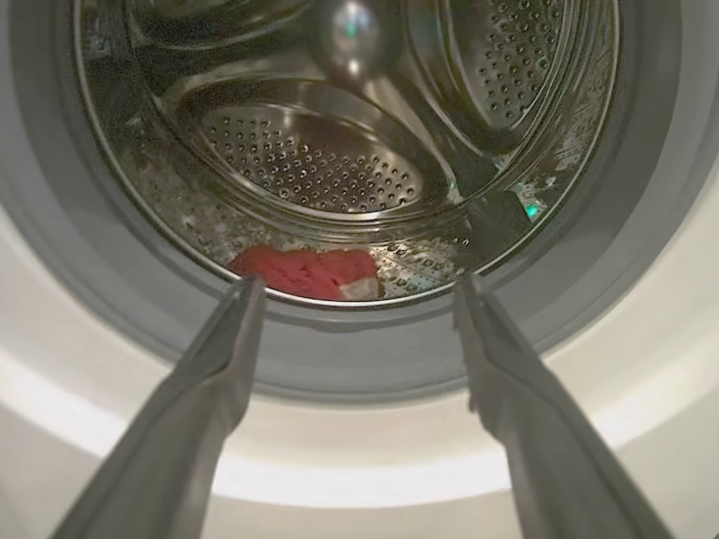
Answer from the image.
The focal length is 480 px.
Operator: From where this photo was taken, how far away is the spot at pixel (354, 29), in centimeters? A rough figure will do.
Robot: 53 centimeters
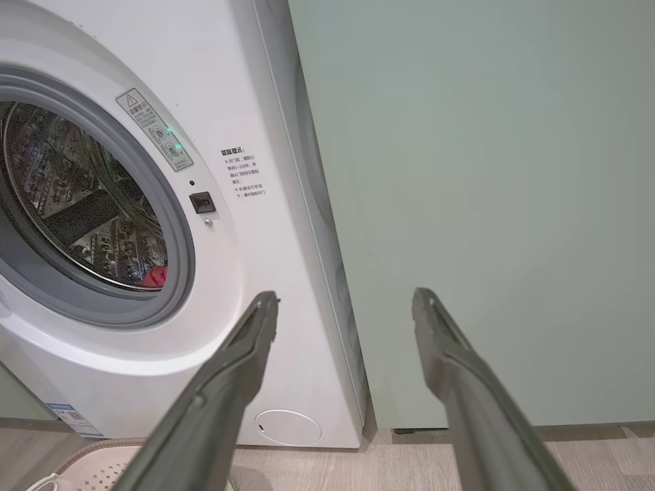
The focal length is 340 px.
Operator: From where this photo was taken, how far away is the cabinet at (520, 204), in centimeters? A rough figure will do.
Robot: 30 centimeters
